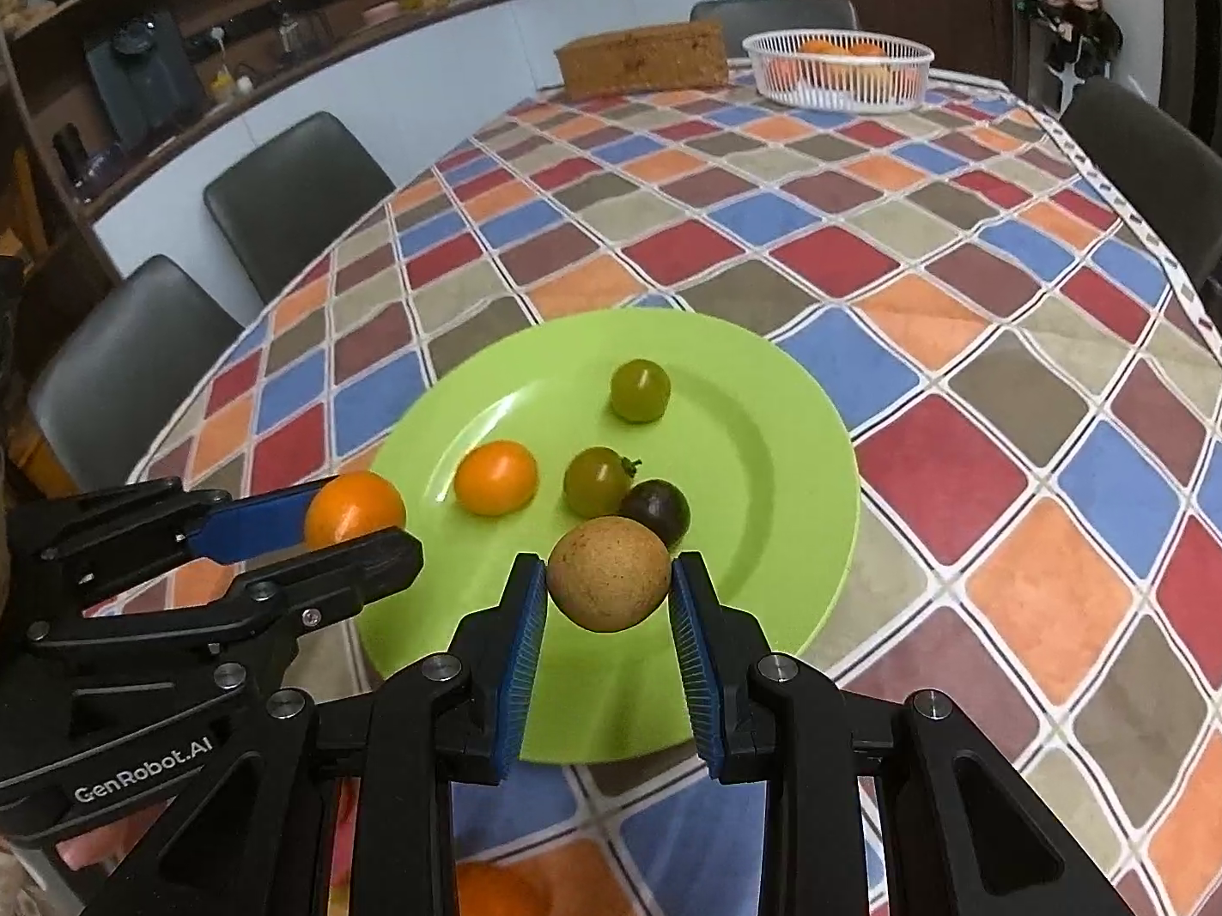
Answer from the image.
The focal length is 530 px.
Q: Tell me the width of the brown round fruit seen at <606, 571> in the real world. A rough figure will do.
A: about 27mm
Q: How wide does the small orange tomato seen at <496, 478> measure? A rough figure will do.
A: about 36mm
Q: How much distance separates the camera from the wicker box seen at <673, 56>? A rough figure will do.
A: about 624mm
